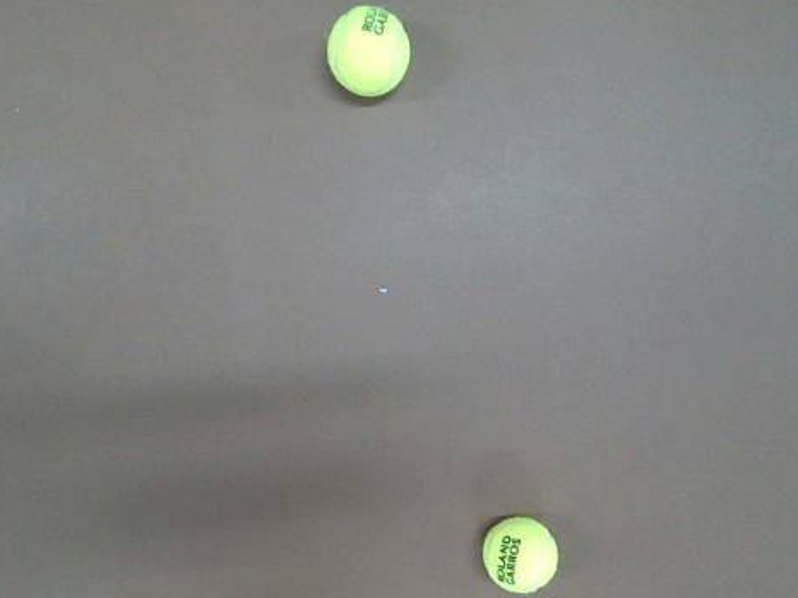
the tennis ball @ (x=367, y=40), width
In mm, please. Format: JSON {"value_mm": 67}
